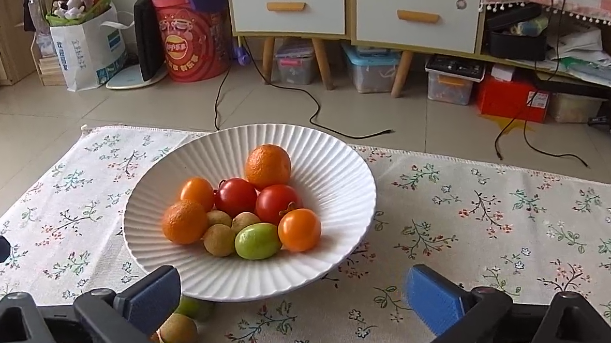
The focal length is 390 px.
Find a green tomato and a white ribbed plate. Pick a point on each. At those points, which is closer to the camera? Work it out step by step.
Green tomato: at (257, 243), depth: about 27.2 cm
White ribbed plate: at (332, 180), depth: about 33.1 cm
Comparison: 27.2 < 33.1
Closer to the camera: green tomato
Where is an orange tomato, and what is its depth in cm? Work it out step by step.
Pixel: (300, 229)
Edge pixels: (278, 230), (321, 230)
Apparent size = 321 - 278 = 43 px
True size: about 3.0 cm
Distance = focal length * true size / apparent size = 390 * 3.0 / 43 = 27.2 cm
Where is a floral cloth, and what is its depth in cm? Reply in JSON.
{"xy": [533, 235], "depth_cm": 29.7}
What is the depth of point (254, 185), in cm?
32.7
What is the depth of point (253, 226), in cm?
27.8
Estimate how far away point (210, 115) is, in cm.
116.4
